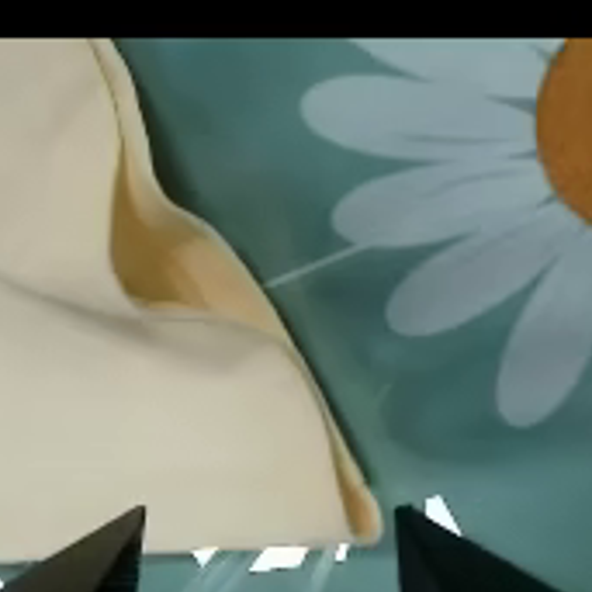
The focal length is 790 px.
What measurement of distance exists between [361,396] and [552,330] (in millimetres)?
49

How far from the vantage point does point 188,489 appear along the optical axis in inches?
9.08

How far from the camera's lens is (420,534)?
0.568 ft

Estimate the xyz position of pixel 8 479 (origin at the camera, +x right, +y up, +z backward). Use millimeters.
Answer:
(-100, -64, -268)

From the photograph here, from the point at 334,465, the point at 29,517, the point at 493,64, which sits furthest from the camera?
the point at 29,517

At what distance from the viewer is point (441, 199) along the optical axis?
0.159 metres

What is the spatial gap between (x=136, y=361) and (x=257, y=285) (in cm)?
5.1

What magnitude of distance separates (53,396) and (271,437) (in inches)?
3.02

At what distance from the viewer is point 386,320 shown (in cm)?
17.7

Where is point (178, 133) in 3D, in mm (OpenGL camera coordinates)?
(-26, 36, -180)

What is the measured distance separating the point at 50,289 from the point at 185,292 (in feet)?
0.150

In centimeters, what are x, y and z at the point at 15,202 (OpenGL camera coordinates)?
(-7.5, 2.5, -21.2)

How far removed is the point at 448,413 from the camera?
18.0cm

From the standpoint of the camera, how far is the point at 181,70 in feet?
0.566

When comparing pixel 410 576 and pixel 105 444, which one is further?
pixel 105 444

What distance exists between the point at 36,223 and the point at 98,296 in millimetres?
26

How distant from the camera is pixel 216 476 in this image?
223mm

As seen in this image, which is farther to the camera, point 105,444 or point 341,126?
point 105,444

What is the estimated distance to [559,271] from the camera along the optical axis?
15.5 centimetres

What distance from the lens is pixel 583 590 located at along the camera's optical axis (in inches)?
7.28

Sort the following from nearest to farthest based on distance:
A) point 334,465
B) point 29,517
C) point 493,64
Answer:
point 493,64 < point 334,465 < point 29,517

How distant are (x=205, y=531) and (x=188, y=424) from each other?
4.1 centimetres

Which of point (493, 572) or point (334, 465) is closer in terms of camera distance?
point (493, 572)
